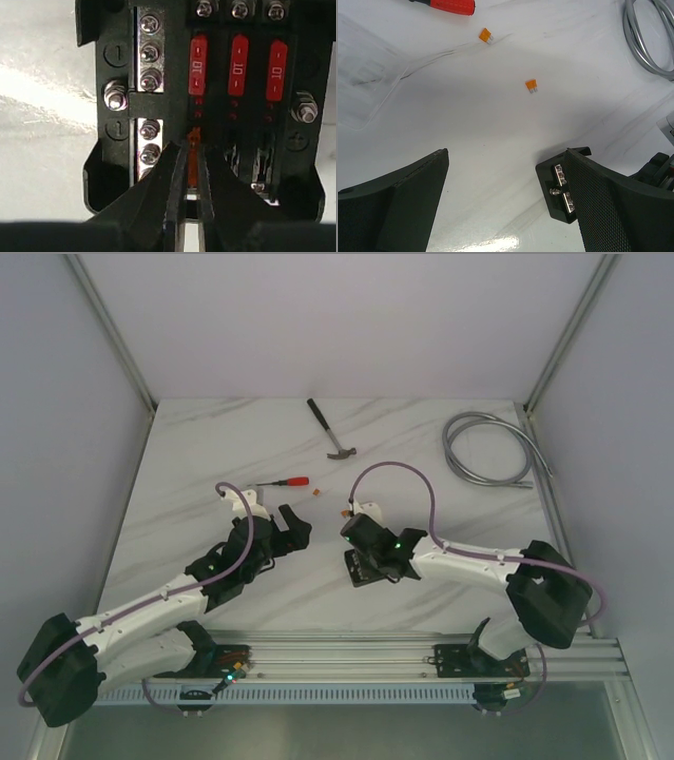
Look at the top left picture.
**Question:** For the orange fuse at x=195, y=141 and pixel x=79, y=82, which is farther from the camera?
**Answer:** pixel x=79, y=82

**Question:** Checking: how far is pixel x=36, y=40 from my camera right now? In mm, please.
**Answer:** 174 millimeters

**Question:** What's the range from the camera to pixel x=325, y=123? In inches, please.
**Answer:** 6.8 inches

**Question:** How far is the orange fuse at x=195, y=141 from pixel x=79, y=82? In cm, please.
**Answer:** 6.1 centimeters

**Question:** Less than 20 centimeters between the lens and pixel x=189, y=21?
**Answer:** yes

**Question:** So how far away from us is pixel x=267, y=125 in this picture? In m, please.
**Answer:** 0.149 meters

